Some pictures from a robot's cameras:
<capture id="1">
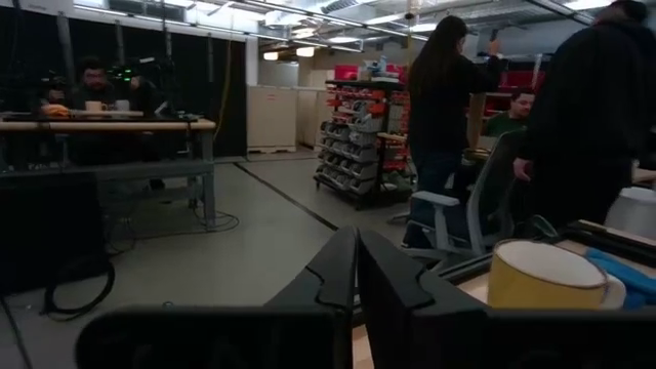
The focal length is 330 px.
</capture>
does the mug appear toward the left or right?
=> right
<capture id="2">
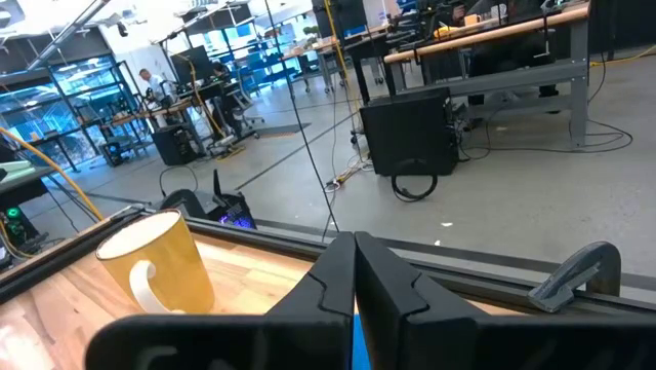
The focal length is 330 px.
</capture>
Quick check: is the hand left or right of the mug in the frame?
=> right
